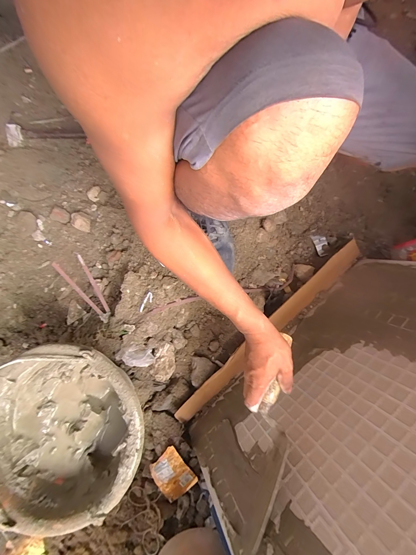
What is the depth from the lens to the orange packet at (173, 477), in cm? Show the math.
Edge pixels: (159, 457), (186, 492)
Real span parallel to the image plane ≈ 8.8 cm
Span in pixels = √((186 − 159)² + (492 − 457)²) = 44 px
Focal length ≈ 240 px
Depth = focal length × real span ÷ span in pixels = 240 × 8.8 ÷ 44 = 48.0 cm
